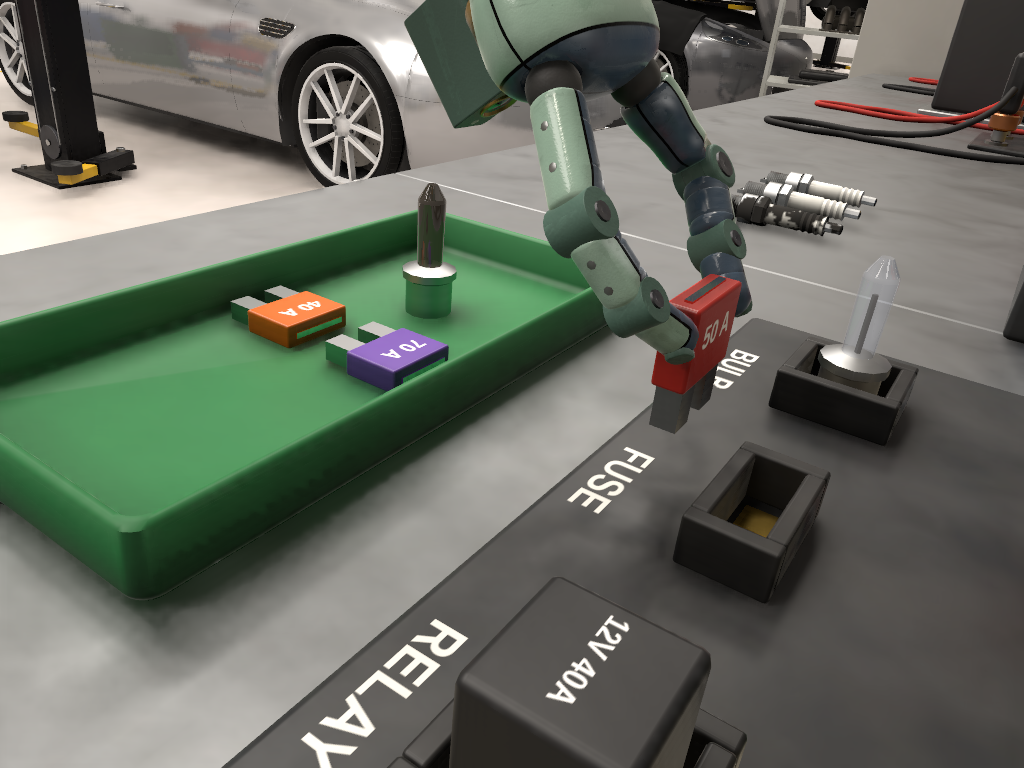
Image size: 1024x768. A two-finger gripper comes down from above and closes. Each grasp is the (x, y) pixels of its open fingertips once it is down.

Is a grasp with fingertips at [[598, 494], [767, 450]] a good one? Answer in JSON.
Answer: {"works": false, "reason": "slips"}

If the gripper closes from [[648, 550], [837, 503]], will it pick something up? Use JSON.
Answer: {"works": true}

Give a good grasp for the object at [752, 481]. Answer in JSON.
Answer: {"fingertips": [[666, 490], [847, 569]]}

